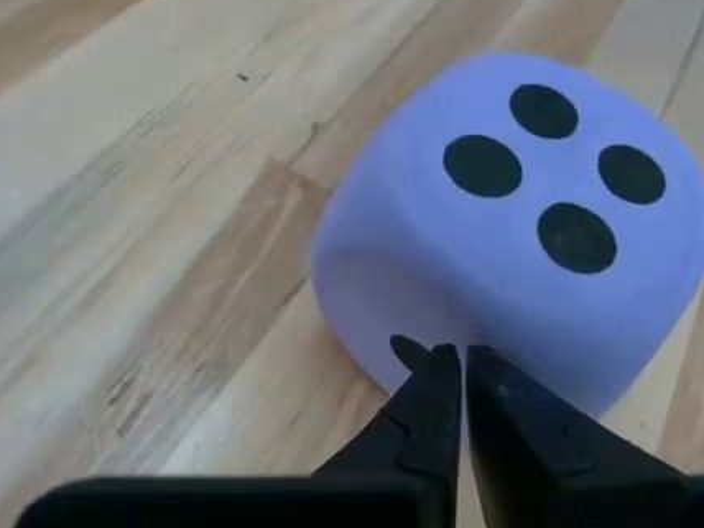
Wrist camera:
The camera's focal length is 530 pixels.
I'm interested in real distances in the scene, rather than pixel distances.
distance from pixel (x=461, y=73) to pixel (x=645, y=440)?
Around 13.4 cm.
Now find how far pixel (x=514, y=74) is from pixel (x=244, y=185).
Around 11.0 cm.
Estimate the camera's range to pixel (x=461, y=73).
Around 12.4 cm.
